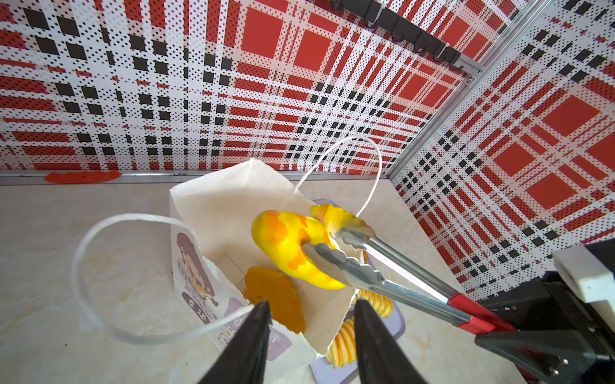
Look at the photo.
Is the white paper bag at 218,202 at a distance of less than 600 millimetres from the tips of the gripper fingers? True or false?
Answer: true
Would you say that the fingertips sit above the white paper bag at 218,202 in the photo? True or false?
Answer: false
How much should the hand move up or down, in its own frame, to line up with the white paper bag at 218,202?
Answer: 65 millimetres down
